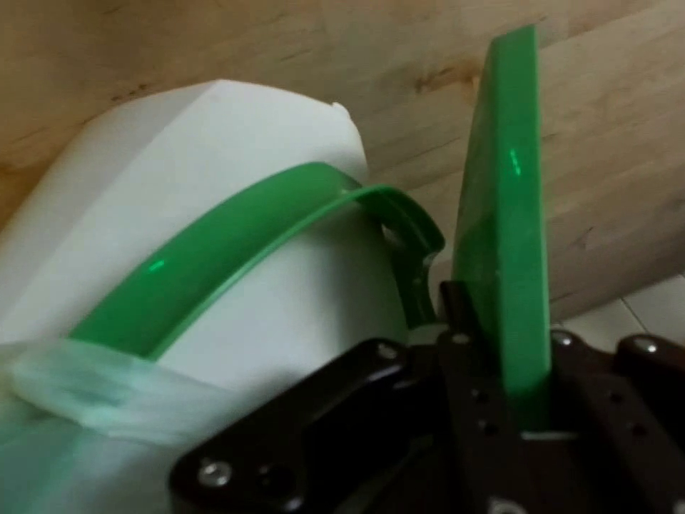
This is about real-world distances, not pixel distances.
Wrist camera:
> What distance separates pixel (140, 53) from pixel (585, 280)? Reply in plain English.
Straight line: 18 in.
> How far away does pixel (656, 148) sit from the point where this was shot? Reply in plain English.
15 in.
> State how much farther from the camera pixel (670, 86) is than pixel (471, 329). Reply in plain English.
Approximately 8 in.
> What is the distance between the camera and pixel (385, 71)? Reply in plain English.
I'd say 11 in.
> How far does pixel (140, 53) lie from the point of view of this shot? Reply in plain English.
Roughly 9 in.
